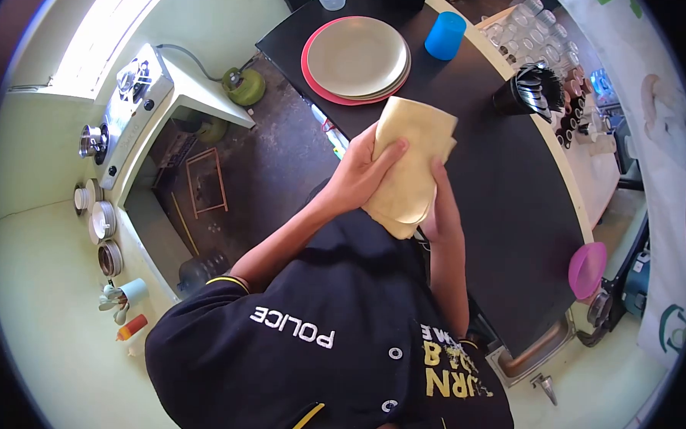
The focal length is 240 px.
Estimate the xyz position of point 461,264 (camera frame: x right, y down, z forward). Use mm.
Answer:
(194, 82, 346)

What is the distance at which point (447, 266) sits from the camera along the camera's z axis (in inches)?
13.71

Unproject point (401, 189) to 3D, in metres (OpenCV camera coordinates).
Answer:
(0.073, -0.032, 0.289)

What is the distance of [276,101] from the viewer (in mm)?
1435

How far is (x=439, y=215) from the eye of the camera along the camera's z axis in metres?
0.314

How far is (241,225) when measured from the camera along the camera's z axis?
1.716 m

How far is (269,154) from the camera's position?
5.045 ft

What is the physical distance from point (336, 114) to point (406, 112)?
0.234 metres

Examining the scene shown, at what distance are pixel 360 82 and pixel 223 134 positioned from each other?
1.504 metres

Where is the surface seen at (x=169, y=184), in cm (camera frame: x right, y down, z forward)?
(-156.0, -26.9, 167.9)

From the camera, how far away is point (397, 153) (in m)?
0.275

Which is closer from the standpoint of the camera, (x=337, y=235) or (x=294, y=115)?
(x=337, y=235)

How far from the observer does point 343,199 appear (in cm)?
30.0

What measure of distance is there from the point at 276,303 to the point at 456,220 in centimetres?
26.8

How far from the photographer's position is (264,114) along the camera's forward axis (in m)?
1.472

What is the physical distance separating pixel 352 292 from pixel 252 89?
147.7 centimetres

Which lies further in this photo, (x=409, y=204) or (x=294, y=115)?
(x=294, y=115)

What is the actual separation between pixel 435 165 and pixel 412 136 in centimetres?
4.8

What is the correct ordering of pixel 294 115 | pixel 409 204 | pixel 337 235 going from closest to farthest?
pixel 409 204 → pixel 337 235 → pixel 294 115

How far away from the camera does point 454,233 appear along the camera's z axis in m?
0.325

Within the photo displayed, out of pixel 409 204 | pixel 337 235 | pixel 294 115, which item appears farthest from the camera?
pixel 294 115

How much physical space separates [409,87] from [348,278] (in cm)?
41.0
